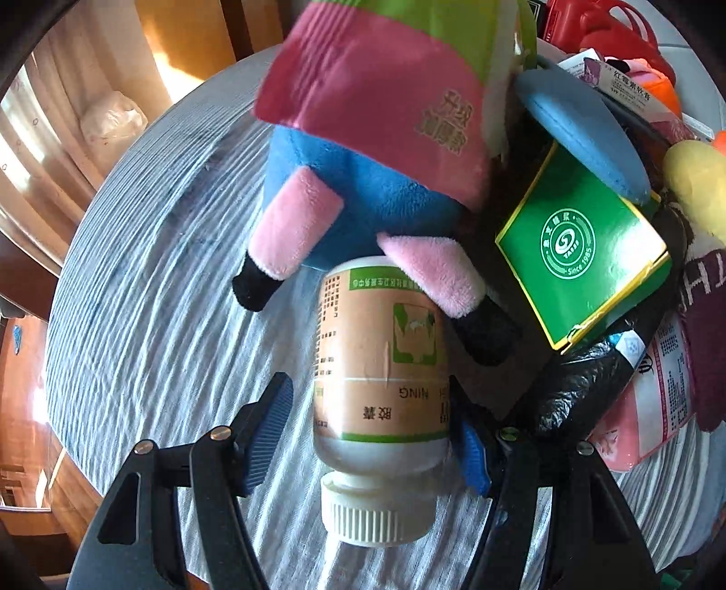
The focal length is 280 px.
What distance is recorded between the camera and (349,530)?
2.72 inches

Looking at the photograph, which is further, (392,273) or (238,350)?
(238,350)

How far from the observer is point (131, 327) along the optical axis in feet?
0.420

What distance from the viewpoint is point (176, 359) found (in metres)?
0.121

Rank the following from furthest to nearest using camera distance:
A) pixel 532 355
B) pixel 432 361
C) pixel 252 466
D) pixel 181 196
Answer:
pixel 181 196
pixel 532 355
pixel 432 361
pixel 252 466

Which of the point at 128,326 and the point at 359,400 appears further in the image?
the point at 128,326

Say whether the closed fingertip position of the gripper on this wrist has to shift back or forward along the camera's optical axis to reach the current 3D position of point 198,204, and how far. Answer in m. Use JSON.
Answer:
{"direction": "forward", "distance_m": 0.032}

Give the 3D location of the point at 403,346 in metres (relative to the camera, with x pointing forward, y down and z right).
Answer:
(0.088, 0.012, 0.013)

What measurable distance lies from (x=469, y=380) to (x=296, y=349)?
79mm

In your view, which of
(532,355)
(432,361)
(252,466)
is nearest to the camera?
(252,466)

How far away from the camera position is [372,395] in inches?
3.27

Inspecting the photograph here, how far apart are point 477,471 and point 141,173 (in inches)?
13.22

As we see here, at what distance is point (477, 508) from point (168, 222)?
250 mm

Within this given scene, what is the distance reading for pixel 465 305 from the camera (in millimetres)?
91

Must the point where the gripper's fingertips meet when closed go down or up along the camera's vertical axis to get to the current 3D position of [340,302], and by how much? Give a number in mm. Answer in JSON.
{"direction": "up", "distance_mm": 37}

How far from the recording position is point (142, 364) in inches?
4.70

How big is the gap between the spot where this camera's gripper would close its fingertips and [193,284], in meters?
0.107

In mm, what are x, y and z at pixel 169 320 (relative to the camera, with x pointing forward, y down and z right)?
(129, 7, -107)

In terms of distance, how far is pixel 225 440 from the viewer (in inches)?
2.72

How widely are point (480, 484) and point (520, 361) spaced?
0.238ft

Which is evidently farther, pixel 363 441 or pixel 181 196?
pixel 181 196

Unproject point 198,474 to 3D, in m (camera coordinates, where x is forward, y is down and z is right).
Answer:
(0.054, 0.043, -0.043)

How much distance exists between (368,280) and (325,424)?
0.167 ft

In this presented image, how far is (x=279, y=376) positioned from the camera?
10.3 centimetres

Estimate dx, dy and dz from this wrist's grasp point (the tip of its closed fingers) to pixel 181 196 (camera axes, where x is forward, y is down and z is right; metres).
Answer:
(0.038, -0.119, -0.137)

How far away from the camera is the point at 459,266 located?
8.9cm
